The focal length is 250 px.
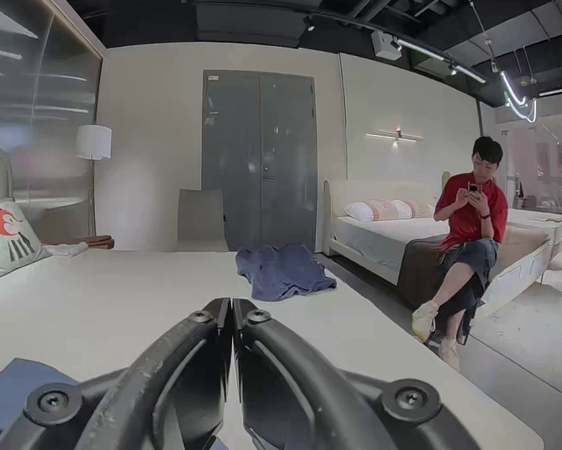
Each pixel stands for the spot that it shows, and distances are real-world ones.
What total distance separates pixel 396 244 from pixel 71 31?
367.2 cm

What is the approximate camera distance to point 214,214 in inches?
75.56

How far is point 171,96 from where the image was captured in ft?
8.051

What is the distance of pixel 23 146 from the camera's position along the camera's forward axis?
1067mm

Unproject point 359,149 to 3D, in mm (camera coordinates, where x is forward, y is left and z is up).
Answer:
(3183, -1101, 992)

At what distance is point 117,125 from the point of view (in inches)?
90.95

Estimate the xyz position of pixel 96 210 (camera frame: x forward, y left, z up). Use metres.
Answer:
(2.354, 2.159, 0.126)

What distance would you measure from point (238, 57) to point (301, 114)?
1094 millimetres

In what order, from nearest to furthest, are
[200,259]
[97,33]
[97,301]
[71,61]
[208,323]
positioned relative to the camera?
[208,323] < [97,301] < [200,259] < [71,61] < [97,33]

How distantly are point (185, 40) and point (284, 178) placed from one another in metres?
2.216

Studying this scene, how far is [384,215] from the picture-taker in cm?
270.6

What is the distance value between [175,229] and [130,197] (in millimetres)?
665

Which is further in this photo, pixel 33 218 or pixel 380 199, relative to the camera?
pixel 380 199

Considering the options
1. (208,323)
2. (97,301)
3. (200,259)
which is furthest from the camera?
(200,259)

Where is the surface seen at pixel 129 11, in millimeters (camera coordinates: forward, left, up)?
(2028, 1928, 2920)

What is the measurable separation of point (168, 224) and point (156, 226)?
155 millimetres

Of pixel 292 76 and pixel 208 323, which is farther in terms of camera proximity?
pixel 292 76

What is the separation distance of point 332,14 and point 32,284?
3256 millimetres

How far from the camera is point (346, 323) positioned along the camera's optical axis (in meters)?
0.663

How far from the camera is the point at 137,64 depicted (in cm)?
225.1

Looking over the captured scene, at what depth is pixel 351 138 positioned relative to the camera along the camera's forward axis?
3.128 meters

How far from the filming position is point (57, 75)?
130.7cm
